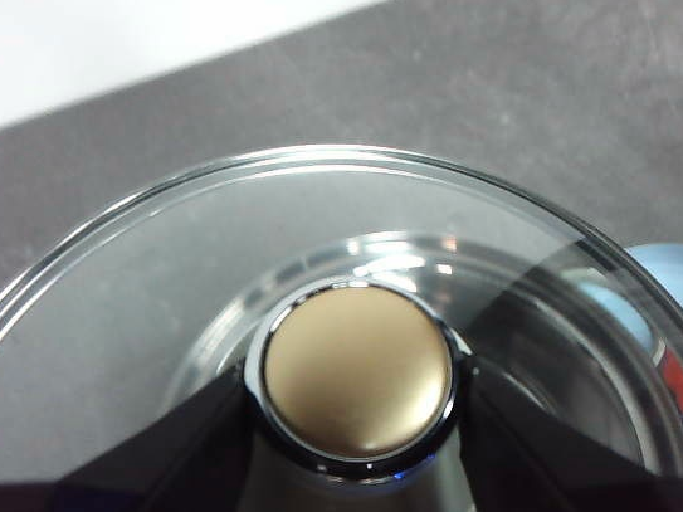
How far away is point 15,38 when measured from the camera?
0.581 metres

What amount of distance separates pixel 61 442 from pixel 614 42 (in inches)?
27.46

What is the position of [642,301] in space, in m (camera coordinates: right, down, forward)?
(0.088, 0.013, 0.166)

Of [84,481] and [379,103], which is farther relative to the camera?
[379,103]

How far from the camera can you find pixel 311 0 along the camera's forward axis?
2.366 ft

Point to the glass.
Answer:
(108, 296)

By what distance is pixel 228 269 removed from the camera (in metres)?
0.195

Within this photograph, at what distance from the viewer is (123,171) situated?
0.581m

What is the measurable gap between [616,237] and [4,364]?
471 mm

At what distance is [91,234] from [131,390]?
0.183 feet

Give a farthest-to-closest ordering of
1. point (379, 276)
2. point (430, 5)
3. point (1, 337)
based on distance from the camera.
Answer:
point (430, 5)
point (379, 276)
point (1, 337)

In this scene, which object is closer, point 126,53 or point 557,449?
point 557,449

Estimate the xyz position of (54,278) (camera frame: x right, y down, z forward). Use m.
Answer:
(-0.085, 0.007, 0.172)

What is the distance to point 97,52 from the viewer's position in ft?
2.071

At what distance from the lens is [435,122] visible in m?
0.603

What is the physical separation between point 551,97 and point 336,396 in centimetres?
59.6

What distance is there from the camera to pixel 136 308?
0.637 ft

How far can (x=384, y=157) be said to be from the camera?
0.641ft
